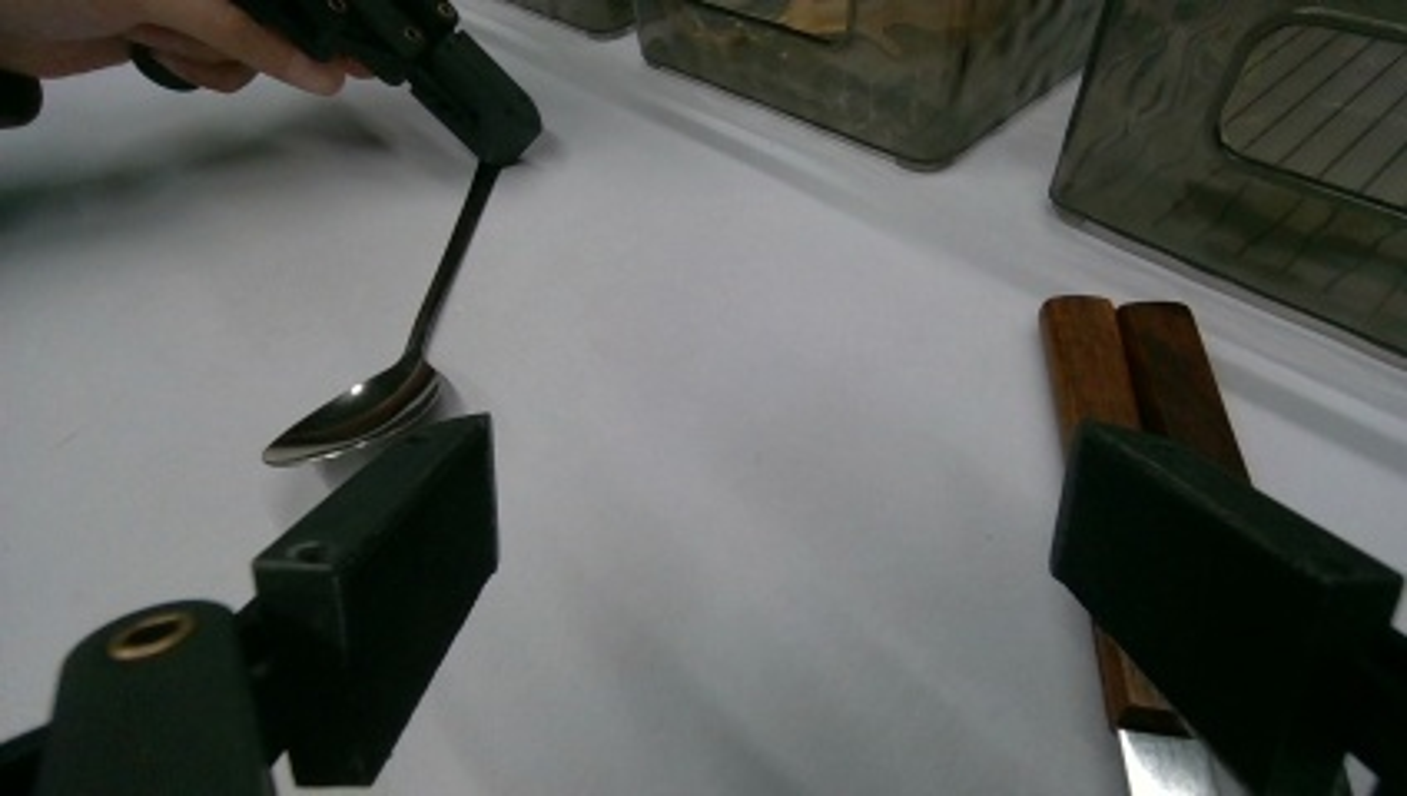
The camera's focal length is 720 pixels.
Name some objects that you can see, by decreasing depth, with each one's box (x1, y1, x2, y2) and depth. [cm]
1. gray transparent plastic bin: [637, 0, 1098, 169], 20.9 cm
2. gray transparent plastic bin: [1052, 0, 1407, 362], 15.5 cm
3. wooden handled knife: [1039, 295, 1218, 796], 15.3 cm
4. wooden handled knife: [1118, 302, 1251, 481], 14.8 cm

